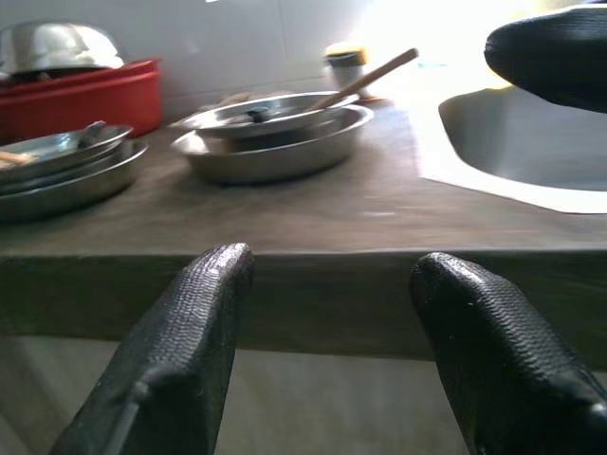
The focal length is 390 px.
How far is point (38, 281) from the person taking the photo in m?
0.27

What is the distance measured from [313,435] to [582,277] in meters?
0.25

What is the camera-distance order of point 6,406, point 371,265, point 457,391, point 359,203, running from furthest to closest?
point 6,406 > point 359,203 > point 371,265 > point 457,391

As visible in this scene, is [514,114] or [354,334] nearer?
[354,334]

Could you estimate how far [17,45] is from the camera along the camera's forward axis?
0.55 metres

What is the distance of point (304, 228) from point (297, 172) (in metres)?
0.09

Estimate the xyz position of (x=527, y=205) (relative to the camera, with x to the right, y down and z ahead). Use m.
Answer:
(0.127, -0.013, 0.223)

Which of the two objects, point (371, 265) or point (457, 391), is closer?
point (457, 391)

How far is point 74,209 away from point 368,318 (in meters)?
0.28

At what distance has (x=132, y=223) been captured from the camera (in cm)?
29.0

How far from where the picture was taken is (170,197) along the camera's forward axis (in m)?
0.33

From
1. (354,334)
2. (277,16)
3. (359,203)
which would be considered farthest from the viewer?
(277,16)

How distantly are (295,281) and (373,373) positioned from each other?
10.7 cm

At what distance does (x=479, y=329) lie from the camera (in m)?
0.07

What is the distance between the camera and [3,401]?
0.38 m

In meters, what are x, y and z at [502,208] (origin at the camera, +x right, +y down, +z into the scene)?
(0.113, -0.011, 0.225)

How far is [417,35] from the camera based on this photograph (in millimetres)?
650

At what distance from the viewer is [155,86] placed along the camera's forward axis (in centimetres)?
65.0

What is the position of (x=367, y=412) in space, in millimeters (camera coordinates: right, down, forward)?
(46, 145, 299)

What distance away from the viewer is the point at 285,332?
241 mm

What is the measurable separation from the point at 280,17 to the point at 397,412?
0.66 metres

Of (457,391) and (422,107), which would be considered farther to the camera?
(422,107)

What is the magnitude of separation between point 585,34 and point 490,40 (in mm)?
30
